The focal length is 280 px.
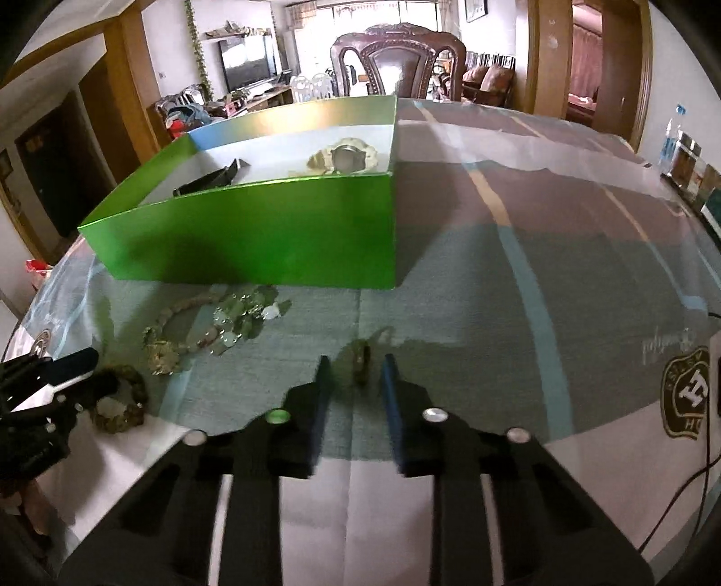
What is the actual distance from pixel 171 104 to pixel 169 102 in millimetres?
48

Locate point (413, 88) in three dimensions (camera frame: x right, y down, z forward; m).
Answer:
(0.188, -0.673, 0.715)

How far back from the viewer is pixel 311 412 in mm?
82

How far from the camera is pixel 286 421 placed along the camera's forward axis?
7.4cm

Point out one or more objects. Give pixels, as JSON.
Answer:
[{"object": "small dark ring", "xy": [362, 361]}]

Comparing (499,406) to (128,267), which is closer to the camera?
(499,406)

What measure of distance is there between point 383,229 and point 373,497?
12.0cm

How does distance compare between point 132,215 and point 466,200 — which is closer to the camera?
point 132,215

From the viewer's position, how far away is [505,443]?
62 millimetres

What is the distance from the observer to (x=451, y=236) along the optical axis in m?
0.189

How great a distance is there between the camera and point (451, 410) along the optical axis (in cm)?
11.4

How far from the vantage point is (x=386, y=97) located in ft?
0.775

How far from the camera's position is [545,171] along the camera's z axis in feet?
0.836

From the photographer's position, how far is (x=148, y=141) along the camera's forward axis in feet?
6.796

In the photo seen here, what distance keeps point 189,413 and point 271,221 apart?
0.373ft

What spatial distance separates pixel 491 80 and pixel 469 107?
7.110 feet

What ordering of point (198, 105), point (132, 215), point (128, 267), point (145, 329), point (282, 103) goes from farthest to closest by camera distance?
point (282, 103) → point (198, 105) → point (128, 267) → point (145, 329) → point (132, 215)

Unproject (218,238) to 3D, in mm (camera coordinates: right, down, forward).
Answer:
(-80, -32, 145)
